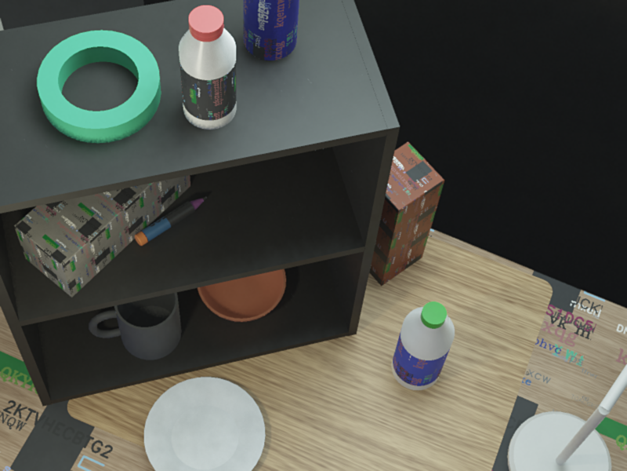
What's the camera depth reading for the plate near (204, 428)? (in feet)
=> Along the camera's viewing axis, the plate near (204, 428) is 4.8 ft out.
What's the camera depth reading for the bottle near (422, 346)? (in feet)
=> Along the camera's viewing axis, the bottle near (422, 346) is 4.6 ft out.
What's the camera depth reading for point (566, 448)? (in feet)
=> Along the camera's viewing axis, point (566, 448) is 4.5 ft out.
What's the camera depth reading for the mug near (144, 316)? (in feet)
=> Along the camera's viewing axis, the mug near (144, 316) is 5.0 ft out.
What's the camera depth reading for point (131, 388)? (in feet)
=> Along the camera's viewing axis, point (131, 388) is 4.9 ft out.
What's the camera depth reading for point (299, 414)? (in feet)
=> Along the camera's viewing axis, point (299, 414) is 4.9 ft out.
